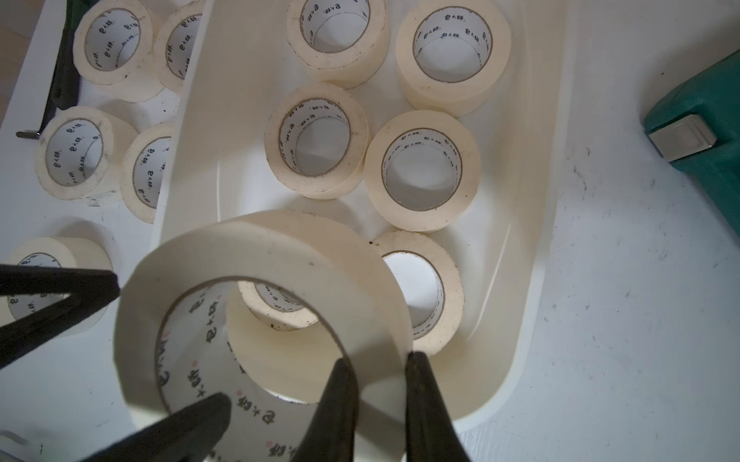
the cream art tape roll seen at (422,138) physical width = 11.5 cm
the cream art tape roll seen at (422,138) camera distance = 28.7 cm
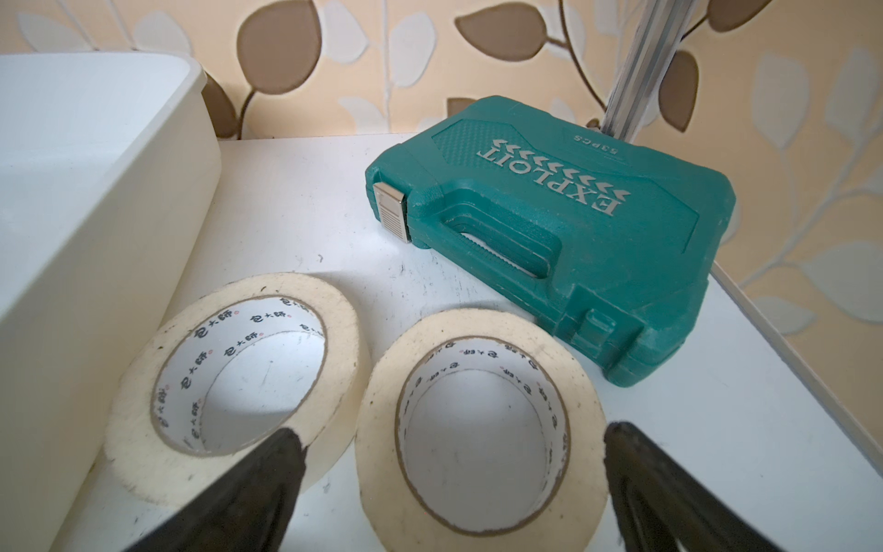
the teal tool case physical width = 23.5 cm
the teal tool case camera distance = 21.1 cm
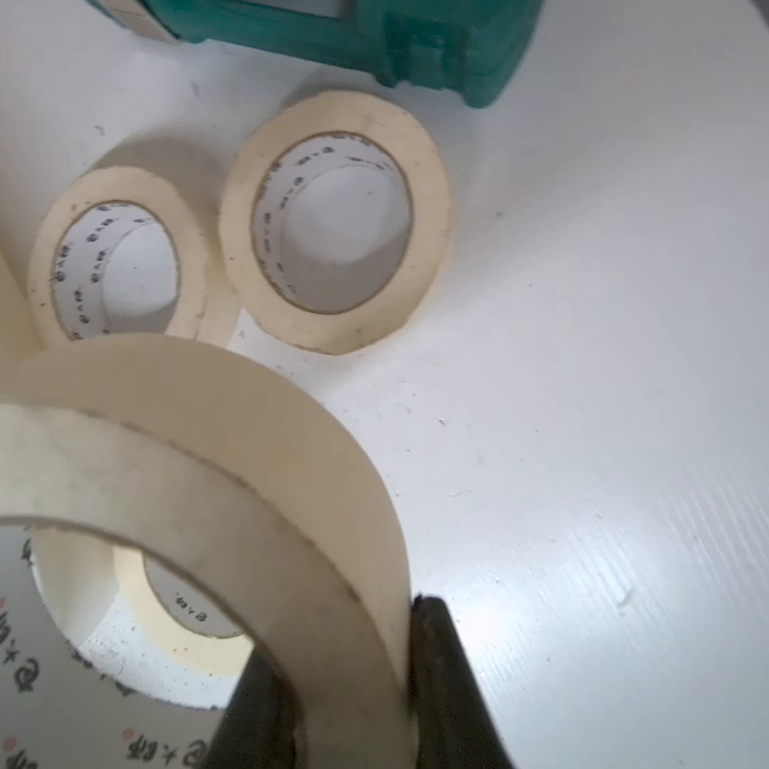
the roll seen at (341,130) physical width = 11.3 cm
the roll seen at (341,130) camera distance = 22.0 cm
